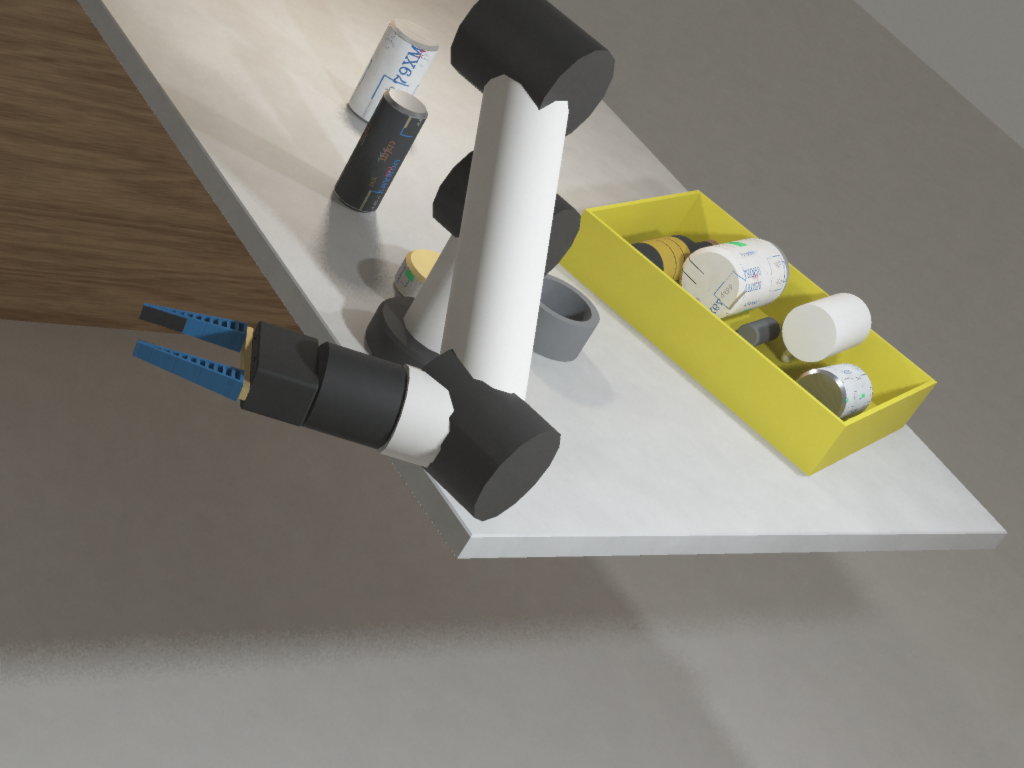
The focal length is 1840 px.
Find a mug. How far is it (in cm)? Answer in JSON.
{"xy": [825, 327], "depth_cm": 219.0}
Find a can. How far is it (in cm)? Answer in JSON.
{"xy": [839, 388], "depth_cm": 209.7}
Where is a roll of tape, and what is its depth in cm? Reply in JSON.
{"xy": [563, 320], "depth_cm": 194.9}
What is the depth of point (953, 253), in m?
5.471
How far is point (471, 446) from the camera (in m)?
1.434
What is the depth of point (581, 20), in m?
5.486
